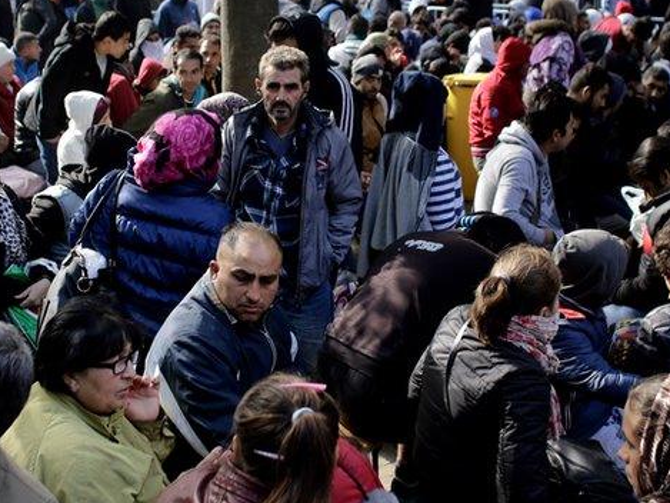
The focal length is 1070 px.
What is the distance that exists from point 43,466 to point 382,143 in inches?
161

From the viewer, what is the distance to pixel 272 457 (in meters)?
2.48

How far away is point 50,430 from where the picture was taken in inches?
115

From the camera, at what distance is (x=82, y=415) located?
9.97ft

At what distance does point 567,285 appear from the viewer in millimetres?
4387

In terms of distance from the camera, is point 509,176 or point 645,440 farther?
point 509,176

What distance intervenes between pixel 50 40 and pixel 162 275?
795 cm

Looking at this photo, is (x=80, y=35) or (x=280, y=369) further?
(x=80, y=35)

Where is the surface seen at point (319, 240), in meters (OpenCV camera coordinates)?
(-0.08, -0.05, 5.12)

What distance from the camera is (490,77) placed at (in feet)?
24.4

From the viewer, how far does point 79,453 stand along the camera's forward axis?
2.86 meters

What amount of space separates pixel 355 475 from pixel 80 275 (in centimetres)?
202

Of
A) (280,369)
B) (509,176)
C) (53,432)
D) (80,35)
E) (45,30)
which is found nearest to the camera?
(53,432)

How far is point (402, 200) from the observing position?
6.39m

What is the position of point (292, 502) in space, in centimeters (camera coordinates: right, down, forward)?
(-10, 56, 243)

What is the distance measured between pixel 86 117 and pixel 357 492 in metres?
3.84

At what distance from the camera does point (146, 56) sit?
10238 millimetres

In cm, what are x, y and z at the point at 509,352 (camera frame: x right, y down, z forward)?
(57, 33, 356)

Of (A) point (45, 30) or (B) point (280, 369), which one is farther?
(A) point (45, 30)

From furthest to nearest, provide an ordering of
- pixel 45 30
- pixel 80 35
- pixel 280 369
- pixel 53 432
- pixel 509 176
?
pixel 45 30, pixel 80 35, pixel 509 176, pixel 280 369, pixel 53 432

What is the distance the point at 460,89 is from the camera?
8371mm

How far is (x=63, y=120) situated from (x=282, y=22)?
1990 millimetres

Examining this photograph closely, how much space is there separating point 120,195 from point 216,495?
2.12 metres
